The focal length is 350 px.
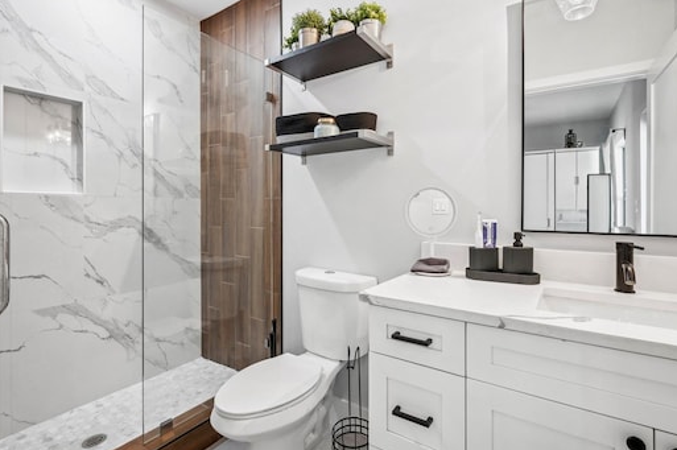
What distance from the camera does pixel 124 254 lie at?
2.17 meters

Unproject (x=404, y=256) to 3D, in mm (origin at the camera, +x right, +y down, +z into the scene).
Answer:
(306, 142, 1614)

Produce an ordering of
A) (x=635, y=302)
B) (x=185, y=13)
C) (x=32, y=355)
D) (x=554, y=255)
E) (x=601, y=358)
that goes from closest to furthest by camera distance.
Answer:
(x=601, y=358) → (x=635, y=302) → (x=554, y=255) → (x=32, y=355) → (x=185, y=13)

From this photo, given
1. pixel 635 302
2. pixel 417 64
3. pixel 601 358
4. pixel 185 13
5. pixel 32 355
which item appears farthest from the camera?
pixel 185 13

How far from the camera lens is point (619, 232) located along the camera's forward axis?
1163mm

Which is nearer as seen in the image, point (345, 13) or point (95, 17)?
point (345, 13)

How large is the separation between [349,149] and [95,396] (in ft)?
6.47

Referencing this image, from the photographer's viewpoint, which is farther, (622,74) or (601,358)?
(622,74)

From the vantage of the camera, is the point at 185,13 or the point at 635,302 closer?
the point at 635,302

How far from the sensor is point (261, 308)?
6.85ft

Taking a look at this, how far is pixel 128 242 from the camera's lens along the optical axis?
2.19 metres

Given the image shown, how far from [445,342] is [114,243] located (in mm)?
1997

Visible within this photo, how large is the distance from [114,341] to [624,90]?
2731mm

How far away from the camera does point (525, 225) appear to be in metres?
1.32

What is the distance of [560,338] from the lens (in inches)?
32.4

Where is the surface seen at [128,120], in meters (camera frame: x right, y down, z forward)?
(-1.30, -0.65, 2.16)

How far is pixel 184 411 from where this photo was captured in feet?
5.80

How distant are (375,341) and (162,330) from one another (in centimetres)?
117

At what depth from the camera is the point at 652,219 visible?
110 cm

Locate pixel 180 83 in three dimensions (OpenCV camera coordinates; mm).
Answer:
(-811, -729, 1776)

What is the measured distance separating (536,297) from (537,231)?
0.33 meters

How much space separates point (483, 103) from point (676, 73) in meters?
0.57

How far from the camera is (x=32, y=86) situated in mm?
1776
